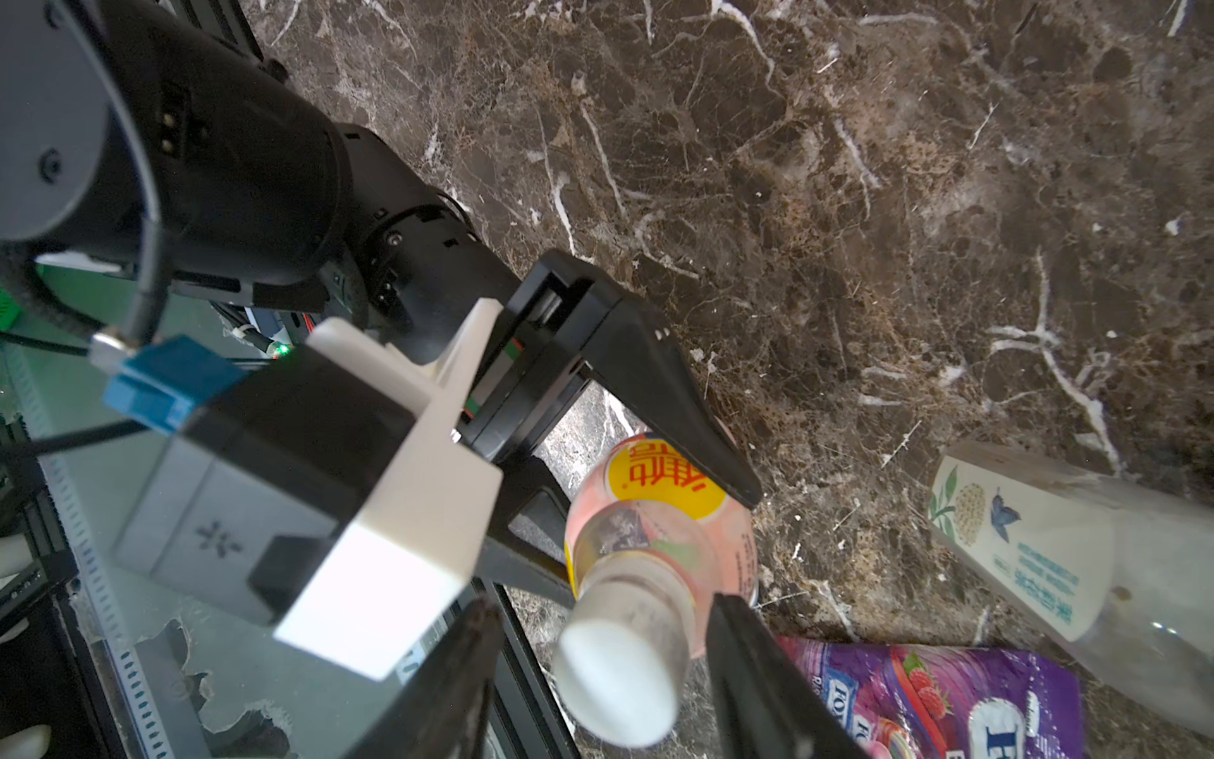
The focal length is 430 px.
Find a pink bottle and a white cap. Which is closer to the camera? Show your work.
Pink bottle: at (659, 539), depth ≈ 12.3 cm
White cap: at (621, 657), depth ≈ 9.8 cm
Depths: 9.8 < 12.3
Answer: white cap
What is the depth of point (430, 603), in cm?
6.5
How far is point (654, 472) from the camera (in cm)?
14.0
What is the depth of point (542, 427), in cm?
19.0
